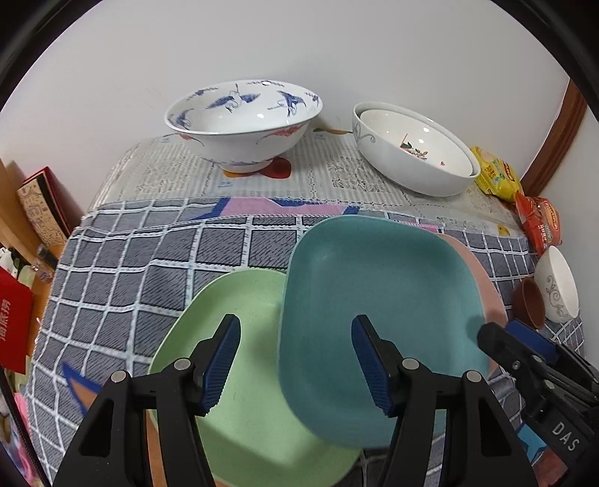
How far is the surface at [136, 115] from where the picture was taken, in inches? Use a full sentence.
In camera coordinates, the surface at [136, 115] has a depth of 10.4 in.

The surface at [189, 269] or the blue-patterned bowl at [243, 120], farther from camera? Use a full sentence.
Of the surface at [189, 269] and the blue-patterned bowl at [243, 120], the one with the larger depth is the blue-patterned bowl at [243, 120].

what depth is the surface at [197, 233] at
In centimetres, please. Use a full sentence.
Seen from the camera, the surface at [197, 233] lies at a depth of 18.4 cm.

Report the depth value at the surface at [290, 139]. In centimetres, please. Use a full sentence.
In this image, the depth of the surface at [290, 139] is roughly 21.0 cm.

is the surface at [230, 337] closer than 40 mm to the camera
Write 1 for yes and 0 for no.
0

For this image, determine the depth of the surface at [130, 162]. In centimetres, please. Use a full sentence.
From where the picture was taken, the surface at [130, 162] is about 26.2 cm away.

